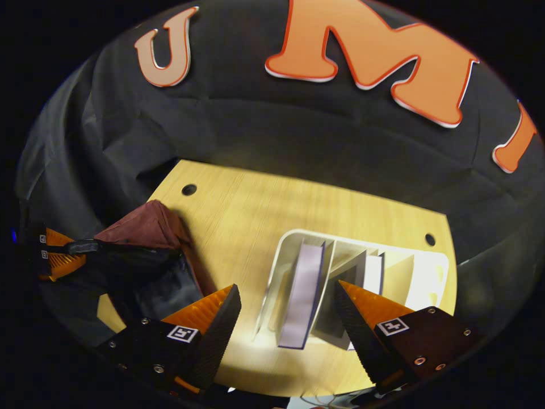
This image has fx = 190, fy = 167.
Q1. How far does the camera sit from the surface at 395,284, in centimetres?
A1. Maybe 26.7 centimetres.

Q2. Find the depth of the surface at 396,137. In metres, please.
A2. I'd say 0.281 metres.

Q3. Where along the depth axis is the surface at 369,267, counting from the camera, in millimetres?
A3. Approximately 192 millimetres.

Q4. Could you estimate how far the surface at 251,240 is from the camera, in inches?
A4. It's about 18.2 inches away.

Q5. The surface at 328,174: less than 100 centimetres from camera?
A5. yes

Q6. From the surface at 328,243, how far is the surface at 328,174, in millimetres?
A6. Just about 292 millimetres.

